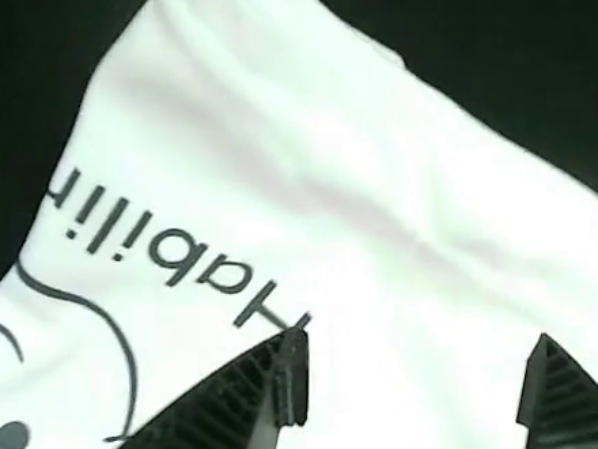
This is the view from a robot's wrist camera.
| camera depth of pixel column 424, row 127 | 180 mm |
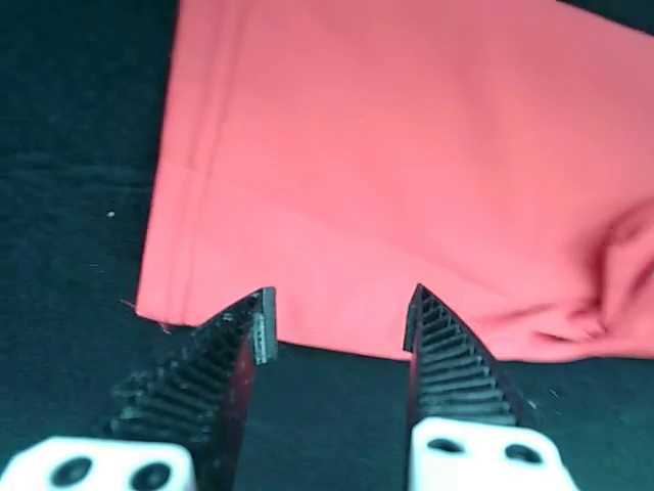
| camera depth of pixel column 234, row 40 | 179 mm |
